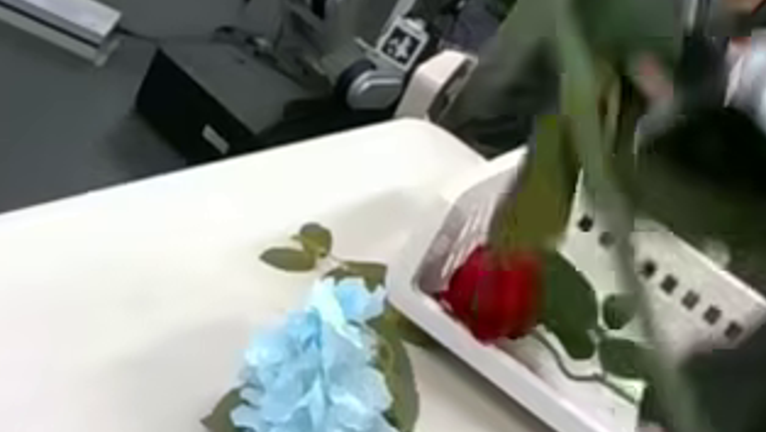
<question>If the photo were rotated 90 degrees clockwise, would the red flower seen at (x=486, y=294) appear above or below the bloom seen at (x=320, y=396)?</question>
<answer>below</answer>
<question>In an unmirrored copy of the camera image, which side of the bloom would the red flower seen at (x=486, y=294) appear on: left or right?</question>
<answer>right</answer>
<question>Plotting raw top-origin pixel (x, y) centers on a standard y-up chart, which point sits nearer the chart's top, the red flower seen at (x=486, y=294) or the bloom?</question>
<answer>the bloom</answer>
